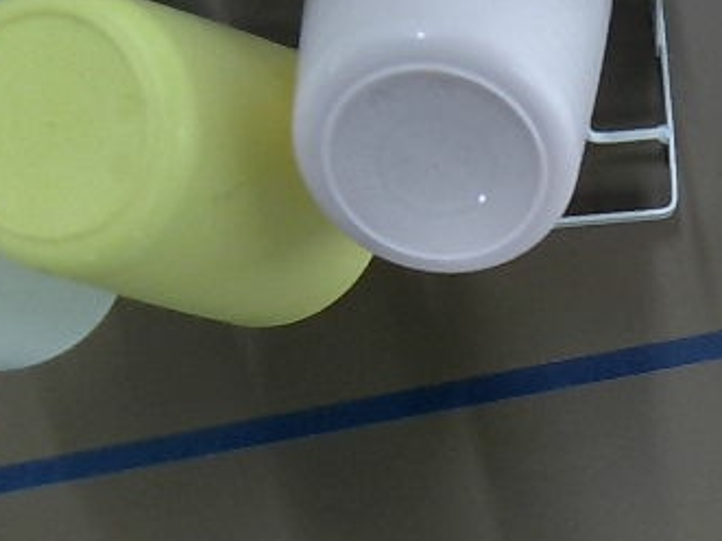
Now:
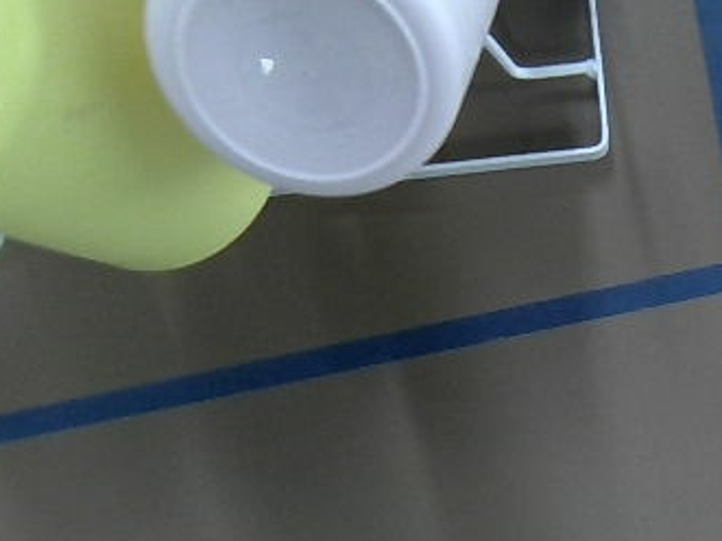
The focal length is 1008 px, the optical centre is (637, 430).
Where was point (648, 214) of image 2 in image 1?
[712, 271]
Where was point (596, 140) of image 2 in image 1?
[666, 201]
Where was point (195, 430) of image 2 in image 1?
[273, 469]
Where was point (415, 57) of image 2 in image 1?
[538, 153]
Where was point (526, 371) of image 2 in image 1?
[591, 419]
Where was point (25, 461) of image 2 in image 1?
[110, 495]
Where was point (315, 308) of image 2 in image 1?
[391, 355]
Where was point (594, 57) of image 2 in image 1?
[666, 124]
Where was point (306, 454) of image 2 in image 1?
[379, 494]
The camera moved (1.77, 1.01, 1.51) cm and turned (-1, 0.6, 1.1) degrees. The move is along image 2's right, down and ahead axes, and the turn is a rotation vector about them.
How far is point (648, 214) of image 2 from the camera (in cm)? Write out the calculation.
Match in image 1: (712, 271)
Lens distortion: small
With the camera's turn undone = (712, 271) rotated by (1, -0.6, -1.1) degrees = (698, 252)
Parallax in x = 698 - 648 = 50 px
Pixels from centre = 698 - 637 = 61 px
Depth = (focal length * move right - pixels from centre * move ahead) / parallax = (1008 * 1.77 - 61 * 1.51) / 50 = (1784.16 - 92.11) / 50 = 1692.05 / 50 = 33.8 cm
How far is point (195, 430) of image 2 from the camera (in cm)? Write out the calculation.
Match in image 1: (273, 469)
Lens distortion: small
With the camera's turn undone = (273, 469) rotated by (1, -0.6, -1.1) degrees = (262, 459)
Parallax in x = 262 - 195 = 67 px
Pixels from centre = 262 - 637 = -375 px
Depth = (focal length * move right - pixels from centre * move ahead) / parallax = (1008 * 1.77 - (-375) * 1.51) / 67 = (1784.16 - (-566.25)) / 67 = 2350.41 / 67 = 35.1 cm
